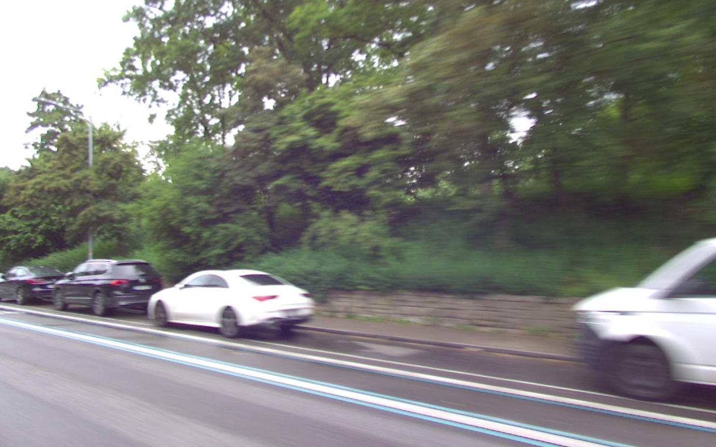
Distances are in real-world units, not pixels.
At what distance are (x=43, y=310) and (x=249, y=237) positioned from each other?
7.47m

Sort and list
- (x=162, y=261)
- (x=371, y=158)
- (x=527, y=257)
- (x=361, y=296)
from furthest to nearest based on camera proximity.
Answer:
(x=162, y=261) > (x=371, y=158) > (x=361, y=296) > (x=527, y=257)

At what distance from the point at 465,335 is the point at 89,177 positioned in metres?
18.2

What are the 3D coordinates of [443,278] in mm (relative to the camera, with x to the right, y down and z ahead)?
(2008, 1260, 12407)

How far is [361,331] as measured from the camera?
1136 centimetres

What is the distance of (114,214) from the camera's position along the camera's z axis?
22.1 metres

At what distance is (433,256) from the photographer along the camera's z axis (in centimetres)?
1372

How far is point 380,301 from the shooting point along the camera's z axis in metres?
13.6

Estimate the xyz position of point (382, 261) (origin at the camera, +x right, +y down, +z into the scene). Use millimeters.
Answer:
(655, 989, 13932)

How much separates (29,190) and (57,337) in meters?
14.7

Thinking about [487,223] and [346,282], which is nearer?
[346,282]

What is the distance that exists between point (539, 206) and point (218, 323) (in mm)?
9602

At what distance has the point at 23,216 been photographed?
1128 inches

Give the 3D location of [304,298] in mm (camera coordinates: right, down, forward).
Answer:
(-1151, 1577, 11126)

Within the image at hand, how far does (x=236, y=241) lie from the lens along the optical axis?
16835mm

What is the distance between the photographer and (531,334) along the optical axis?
11052 mm

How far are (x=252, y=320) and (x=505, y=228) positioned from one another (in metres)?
6.49

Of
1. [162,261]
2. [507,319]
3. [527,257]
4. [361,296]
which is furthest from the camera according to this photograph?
[162,261]

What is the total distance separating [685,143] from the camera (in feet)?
40.1

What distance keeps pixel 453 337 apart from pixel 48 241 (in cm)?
2685

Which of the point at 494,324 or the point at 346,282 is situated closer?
the point at 494,324

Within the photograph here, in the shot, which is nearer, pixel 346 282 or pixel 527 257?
pixel 527 257

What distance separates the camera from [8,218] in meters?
28.4
